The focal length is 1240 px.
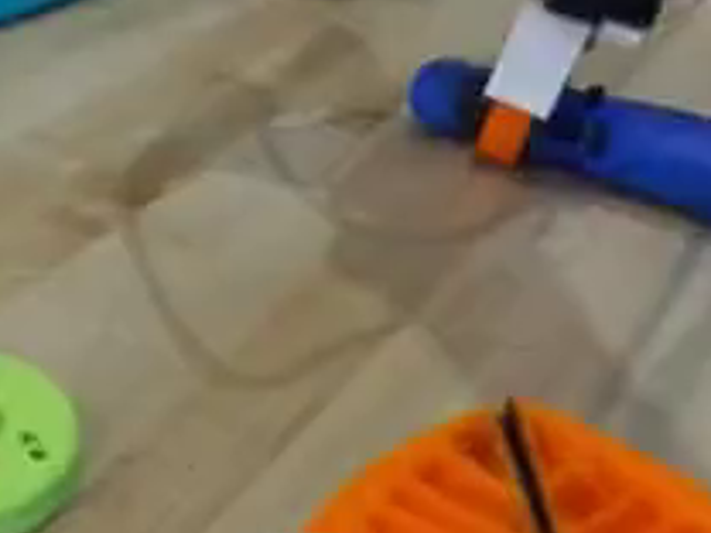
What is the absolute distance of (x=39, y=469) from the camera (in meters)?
0.384

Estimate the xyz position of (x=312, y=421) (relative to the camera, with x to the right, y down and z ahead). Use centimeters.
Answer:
(-1.6, 5.7, 45.8)

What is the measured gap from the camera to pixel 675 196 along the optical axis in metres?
0.635

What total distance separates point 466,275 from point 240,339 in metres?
0.118

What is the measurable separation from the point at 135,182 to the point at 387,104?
6.81 inches

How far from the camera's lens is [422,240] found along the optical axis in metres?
0.584

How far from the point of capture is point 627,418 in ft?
1.608

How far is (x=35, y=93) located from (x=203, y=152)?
0.104 metres

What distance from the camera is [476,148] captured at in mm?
672

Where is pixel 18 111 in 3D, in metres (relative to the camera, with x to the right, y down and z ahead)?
(-0.175, -0.081, 0.639)

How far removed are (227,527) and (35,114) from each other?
1.026 feet

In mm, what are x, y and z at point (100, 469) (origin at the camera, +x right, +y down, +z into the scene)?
(-88, 70, 417)

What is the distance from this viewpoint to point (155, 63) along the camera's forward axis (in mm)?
712

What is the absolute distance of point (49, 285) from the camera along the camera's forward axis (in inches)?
19.94

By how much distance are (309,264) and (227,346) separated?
7.6cm

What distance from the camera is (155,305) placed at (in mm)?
506

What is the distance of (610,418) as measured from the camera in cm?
48.8
